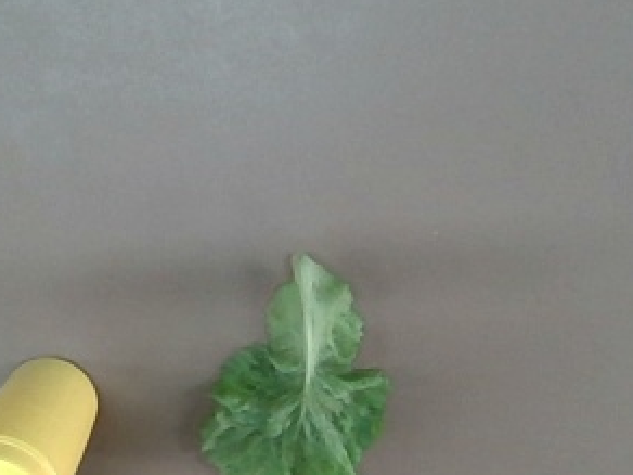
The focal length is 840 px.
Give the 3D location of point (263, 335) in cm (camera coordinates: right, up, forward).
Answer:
(-3.5, -6.4, 54.3)

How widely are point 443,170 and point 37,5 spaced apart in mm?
264

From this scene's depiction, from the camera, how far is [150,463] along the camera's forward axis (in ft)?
1.792

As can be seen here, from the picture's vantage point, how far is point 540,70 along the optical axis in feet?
1.771

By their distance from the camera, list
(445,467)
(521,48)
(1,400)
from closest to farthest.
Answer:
(1,400) → (521,48) → (445,467)

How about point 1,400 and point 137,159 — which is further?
point 137,159

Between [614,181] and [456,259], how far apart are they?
108 millimetres

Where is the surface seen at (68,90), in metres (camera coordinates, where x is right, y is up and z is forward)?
(-0.151, 0.089, 0.507)

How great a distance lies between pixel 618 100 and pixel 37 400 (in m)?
0.392

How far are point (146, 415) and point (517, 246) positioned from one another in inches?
10.38

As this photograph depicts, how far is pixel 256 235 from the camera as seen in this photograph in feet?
1.750

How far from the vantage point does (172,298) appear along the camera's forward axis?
533 millimetres

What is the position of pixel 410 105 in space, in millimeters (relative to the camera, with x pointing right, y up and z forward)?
(56, 79, 533)

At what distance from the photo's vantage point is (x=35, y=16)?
0.499 meters

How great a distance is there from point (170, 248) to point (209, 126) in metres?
0.079

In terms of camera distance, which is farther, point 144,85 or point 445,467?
point 445,467

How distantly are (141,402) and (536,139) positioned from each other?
30.0 centimetres

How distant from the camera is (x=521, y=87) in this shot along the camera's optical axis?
1.772 ft

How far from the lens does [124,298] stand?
529 millimetres

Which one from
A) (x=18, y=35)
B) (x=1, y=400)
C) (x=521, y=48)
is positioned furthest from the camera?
(x=521, y=48)

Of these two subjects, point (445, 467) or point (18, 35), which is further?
point (445, 467)

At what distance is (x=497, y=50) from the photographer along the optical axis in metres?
0.535

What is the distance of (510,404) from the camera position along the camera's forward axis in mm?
569
